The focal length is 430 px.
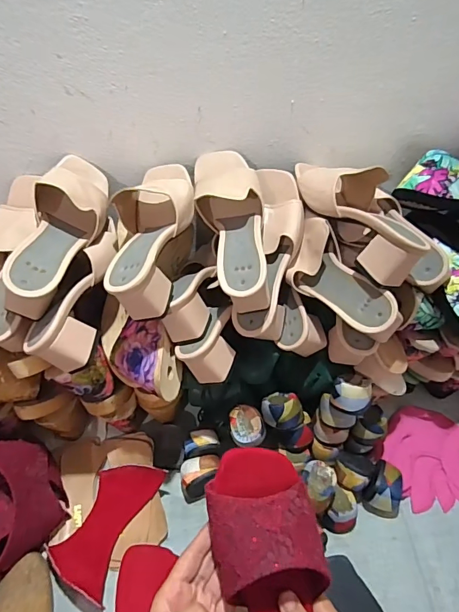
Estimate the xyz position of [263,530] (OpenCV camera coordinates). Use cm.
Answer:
(2.6, 17.5, 33.8)

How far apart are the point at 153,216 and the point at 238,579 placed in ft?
1.346

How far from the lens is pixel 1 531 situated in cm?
51.6

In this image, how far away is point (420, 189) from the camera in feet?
1.941

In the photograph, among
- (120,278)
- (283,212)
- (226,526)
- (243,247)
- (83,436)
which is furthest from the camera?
(83,436)

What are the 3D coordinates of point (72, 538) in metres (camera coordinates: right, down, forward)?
(-0.205, 0.305, 0.561)

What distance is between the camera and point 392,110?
611 millimetres

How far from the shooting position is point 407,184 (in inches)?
23.77

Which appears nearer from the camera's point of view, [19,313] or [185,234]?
[19,313]

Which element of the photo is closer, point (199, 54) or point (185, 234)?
point (199, 54)

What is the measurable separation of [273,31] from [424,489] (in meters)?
0.641

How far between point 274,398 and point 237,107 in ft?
1.338

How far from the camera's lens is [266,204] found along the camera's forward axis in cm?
59.0

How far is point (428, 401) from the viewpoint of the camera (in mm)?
720

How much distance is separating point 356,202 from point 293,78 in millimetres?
185

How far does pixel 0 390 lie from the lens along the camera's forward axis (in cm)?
54.2

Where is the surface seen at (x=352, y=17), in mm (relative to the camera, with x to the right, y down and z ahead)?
(149, -353, 523)

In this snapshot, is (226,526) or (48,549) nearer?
(226,526)

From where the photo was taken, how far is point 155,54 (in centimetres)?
51.1

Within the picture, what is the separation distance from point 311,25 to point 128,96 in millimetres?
239

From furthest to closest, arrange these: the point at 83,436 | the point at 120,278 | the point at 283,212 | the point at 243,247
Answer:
the point at 83,436 → the point at 283,212 → the point at 243,247 → the point at 120,278

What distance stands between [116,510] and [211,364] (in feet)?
0.845

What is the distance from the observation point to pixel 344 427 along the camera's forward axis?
0.603m
